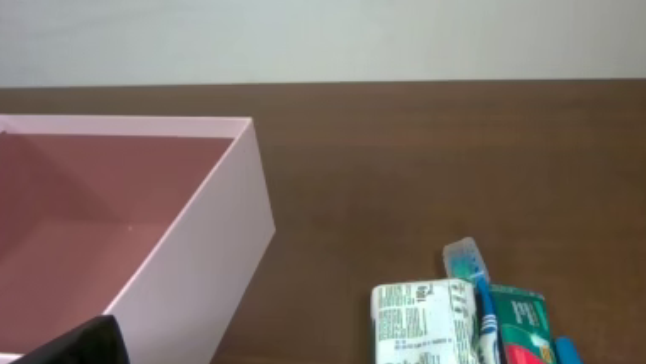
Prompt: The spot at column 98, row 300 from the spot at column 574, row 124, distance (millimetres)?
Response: 418

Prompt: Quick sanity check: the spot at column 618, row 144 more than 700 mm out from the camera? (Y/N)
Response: N.

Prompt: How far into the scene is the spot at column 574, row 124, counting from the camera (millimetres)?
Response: 494

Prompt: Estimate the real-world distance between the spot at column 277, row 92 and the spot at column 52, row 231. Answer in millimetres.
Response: 281

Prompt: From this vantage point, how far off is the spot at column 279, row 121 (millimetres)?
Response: 572

